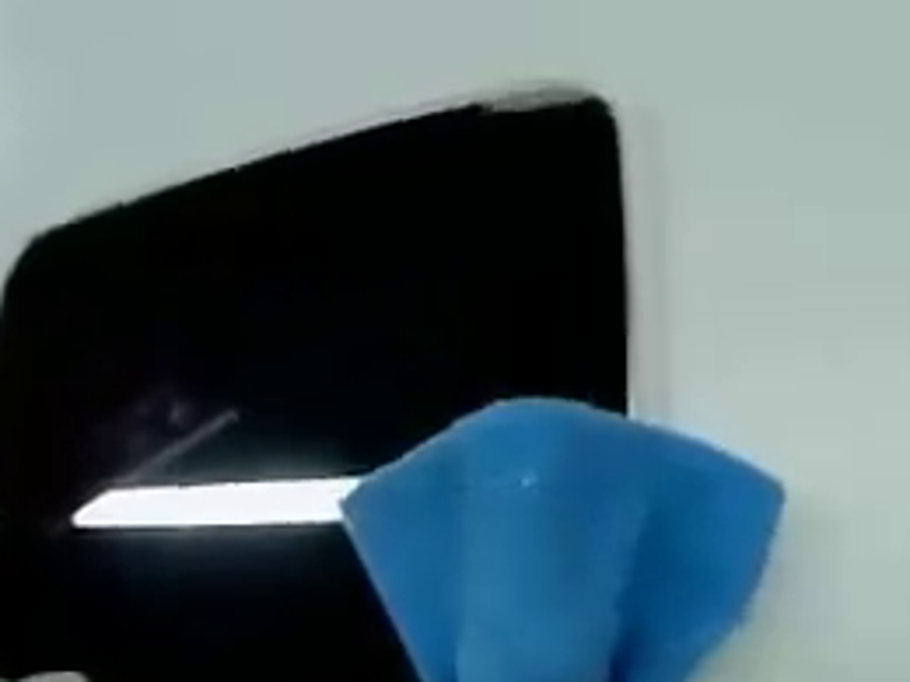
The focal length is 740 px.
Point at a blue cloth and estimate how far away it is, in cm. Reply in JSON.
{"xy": [554, 596], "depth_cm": 9.9}
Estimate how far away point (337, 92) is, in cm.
20.2
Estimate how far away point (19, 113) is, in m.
0.29
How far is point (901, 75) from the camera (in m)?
0.14
